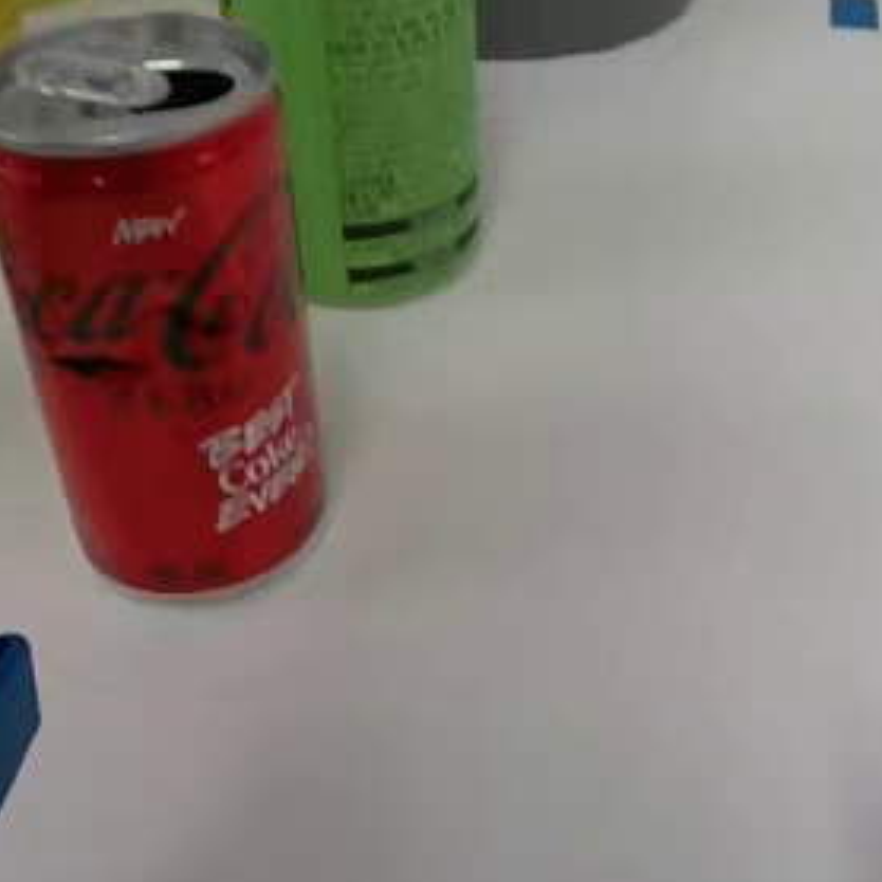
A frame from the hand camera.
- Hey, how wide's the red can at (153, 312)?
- 1.9 inches
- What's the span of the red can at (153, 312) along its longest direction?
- 4.4 inches
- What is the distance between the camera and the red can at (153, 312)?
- 8.2 inches
